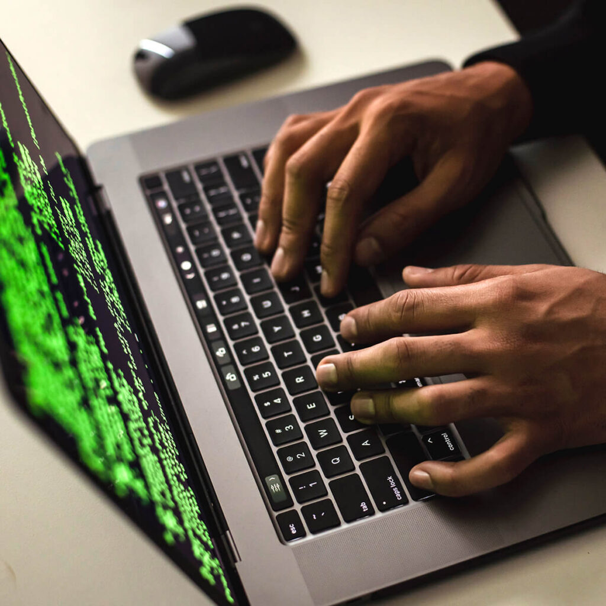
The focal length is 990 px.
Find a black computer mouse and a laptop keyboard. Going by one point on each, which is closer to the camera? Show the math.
Black computer mouse: pixel (210, 52), depth ≈ 67.4 cm
Laptop keyboard: pixel (282, 356), depth ≈ 56.5 cm
Comparison: 56.5 < 67.4
Closer: laptop keyboard
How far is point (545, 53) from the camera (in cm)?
65.5
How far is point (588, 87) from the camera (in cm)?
66.5
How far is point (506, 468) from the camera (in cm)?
51.0
